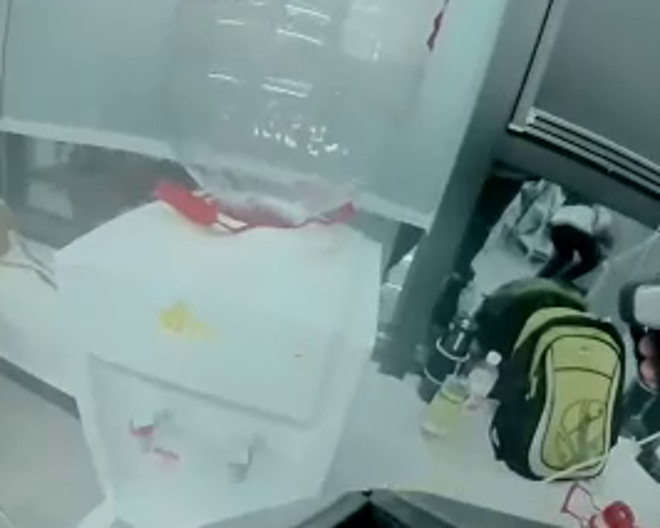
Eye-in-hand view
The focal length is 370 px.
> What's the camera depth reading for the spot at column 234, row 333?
30.6 centimeters
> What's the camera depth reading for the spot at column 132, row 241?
33.9 centimeters
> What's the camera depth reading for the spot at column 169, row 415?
35.3 centimeters
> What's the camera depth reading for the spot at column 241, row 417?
33.7 centimeters
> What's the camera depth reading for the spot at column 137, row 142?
106.8 centimeters
